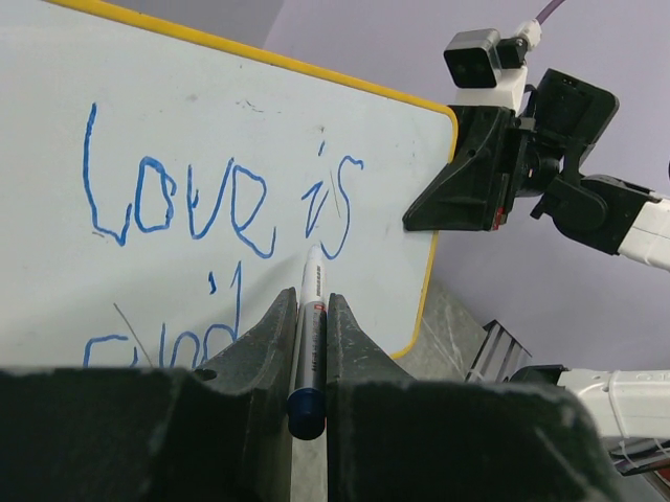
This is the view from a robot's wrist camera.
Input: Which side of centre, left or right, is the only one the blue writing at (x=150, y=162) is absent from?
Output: Right.
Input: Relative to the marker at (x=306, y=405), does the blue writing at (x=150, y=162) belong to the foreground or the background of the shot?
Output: The background.
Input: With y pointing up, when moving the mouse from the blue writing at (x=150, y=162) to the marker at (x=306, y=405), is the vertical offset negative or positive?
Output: Negative.
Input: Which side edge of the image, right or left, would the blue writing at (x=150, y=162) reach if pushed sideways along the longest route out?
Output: Right.
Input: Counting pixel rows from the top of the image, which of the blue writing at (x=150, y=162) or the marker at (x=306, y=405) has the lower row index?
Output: The blue writing.
